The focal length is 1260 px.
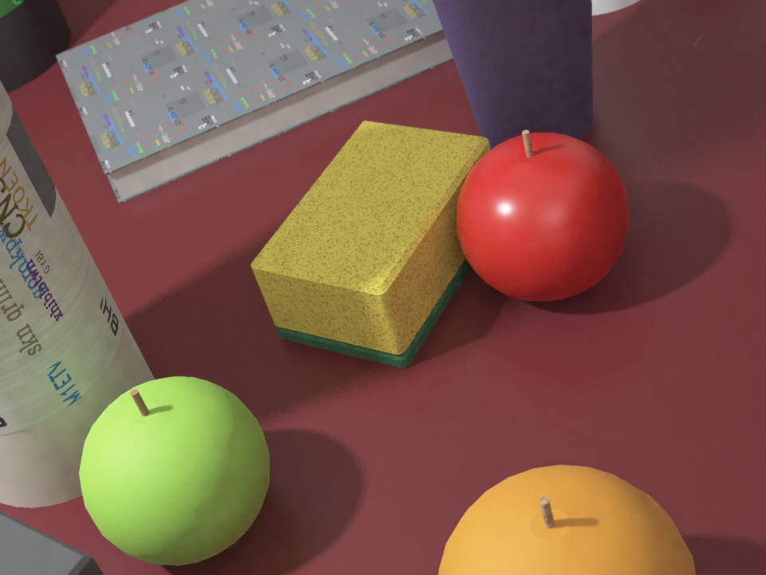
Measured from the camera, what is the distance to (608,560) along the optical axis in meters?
0.313

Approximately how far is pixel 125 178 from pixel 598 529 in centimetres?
32.8

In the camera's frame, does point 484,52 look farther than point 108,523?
Yes

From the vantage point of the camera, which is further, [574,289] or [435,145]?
[435,145]

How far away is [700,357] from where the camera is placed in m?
0.435

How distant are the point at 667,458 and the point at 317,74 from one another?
0.267 meters

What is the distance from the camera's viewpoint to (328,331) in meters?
0.469

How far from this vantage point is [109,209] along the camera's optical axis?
1.900ft

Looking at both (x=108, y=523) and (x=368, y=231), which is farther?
(x=368, y=231)

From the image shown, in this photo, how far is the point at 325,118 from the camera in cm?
59.3

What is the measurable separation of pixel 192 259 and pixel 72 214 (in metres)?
0.080

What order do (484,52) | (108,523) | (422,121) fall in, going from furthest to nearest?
1. (422,121)
2. (484,52)
3. (108,523)

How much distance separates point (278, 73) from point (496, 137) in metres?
0.121

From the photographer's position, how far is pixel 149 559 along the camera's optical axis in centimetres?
40.0

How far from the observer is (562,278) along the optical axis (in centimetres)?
44.1

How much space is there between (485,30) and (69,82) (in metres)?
0.247

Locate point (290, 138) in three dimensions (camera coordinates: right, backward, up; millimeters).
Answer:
(-43, -587, 69)

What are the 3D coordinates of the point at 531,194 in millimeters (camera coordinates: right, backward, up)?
(51, -433, 32)

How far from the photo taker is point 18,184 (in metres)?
0.390

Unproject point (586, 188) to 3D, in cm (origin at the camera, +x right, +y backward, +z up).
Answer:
(7.0, -43.5, 3.4)

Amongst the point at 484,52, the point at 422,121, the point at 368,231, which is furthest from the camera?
the point at 422,121

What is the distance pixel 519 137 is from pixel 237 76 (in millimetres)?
194

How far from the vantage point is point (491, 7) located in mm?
477
